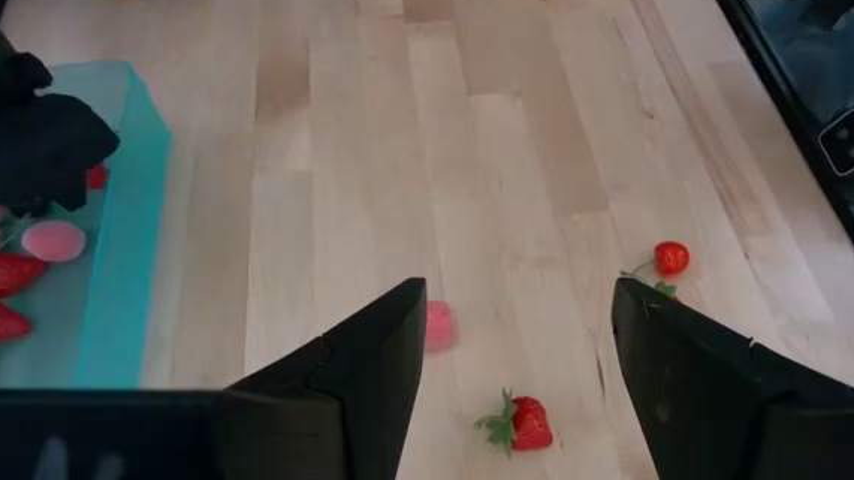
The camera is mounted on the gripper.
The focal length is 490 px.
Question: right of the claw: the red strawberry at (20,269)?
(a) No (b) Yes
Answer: (a)

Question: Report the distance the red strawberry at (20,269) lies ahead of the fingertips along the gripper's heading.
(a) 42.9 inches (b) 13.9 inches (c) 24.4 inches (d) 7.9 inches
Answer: (d)

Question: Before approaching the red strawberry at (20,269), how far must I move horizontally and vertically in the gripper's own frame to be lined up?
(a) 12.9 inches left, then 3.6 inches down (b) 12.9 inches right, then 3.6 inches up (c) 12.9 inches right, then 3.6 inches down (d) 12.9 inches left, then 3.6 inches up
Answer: (a)

